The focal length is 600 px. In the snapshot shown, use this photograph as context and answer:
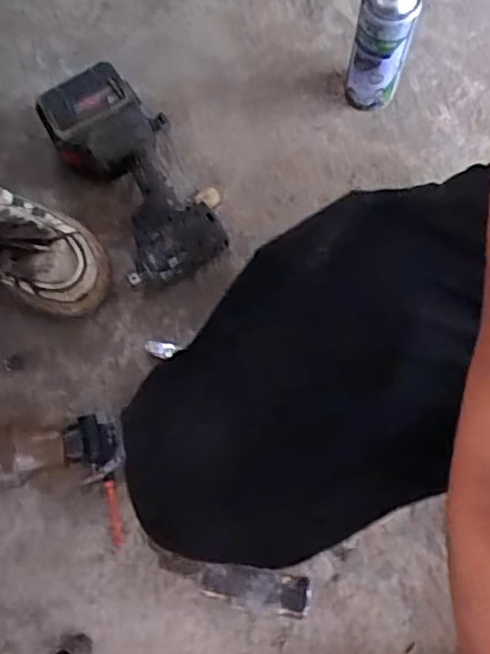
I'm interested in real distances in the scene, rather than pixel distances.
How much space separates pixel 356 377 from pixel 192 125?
1.887ft

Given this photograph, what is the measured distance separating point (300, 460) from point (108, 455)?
1.170ft

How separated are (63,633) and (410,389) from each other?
19.87 inches

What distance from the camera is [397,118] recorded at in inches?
32.04

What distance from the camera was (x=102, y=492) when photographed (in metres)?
0.680

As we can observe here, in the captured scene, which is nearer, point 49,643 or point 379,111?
point 49,643

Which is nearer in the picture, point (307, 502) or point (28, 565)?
point (307, 502)

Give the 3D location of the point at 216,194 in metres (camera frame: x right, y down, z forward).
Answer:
(-0.037, -0.172, 0.783)

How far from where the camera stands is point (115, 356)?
731mm

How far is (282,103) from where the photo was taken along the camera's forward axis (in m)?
0.846

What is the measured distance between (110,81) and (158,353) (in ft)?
1.104

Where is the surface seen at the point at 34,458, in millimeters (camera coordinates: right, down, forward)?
(-228, 142, 656)

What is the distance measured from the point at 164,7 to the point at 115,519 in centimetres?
69.7

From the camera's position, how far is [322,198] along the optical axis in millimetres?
770

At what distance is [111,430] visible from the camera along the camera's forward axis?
0.695m

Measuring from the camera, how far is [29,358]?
28.76 inches

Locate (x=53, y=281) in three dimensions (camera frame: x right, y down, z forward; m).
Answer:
(-0.223, -0.053, 0.701)

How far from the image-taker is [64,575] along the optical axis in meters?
0.664

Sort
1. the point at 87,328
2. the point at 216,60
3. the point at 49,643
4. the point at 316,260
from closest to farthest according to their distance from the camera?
the point at 316,260 → the point at 49,643 → the point at 87,328 → the point at 216,60

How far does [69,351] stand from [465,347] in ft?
1.698

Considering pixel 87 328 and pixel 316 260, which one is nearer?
pixel 316 260

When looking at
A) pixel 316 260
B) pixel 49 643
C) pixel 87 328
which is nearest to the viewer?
pixel 316 260

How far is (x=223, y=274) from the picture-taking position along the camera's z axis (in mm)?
757
